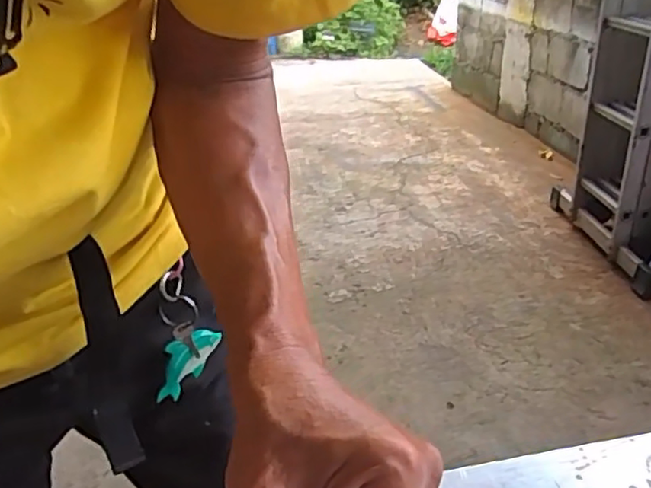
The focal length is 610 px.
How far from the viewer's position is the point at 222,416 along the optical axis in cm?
56.9

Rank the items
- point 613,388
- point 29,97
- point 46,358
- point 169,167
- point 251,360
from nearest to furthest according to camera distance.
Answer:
1. point 251,360
2. point 29,97
3. point 169,167
4. point 46,358
5. point 613,388

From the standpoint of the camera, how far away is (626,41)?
191.8 cm

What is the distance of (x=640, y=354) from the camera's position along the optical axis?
1.585 metres

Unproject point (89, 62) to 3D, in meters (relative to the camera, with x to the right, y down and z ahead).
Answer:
(-0.124, -0.097, 0.350)

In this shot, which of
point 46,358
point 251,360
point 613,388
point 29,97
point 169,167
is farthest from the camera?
point 613,388

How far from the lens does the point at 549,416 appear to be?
1446mm

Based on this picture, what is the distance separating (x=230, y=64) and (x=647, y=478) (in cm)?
34.2

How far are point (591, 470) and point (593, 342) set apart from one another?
1.522 m

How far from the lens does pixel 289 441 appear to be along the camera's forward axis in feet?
0.799

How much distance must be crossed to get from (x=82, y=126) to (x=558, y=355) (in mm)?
1550

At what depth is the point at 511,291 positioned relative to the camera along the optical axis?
6.336 feet

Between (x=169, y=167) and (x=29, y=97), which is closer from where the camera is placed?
(x=29, y=97)

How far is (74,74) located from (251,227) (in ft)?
0.402

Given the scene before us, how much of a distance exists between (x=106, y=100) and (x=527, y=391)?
1344mm

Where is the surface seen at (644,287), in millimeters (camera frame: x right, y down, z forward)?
(1030, 141, 1827)

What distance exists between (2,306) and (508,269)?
1.866m

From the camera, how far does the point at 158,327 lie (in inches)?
19.62

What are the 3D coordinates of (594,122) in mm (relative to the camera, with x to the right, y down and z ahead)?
(986, -440, 2108)

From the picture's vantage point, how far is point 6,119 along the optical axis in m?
0.326

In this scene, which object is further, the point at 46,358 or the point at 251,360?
the point at 46,358

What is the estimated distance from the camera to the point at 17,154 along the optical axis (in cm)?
32.7
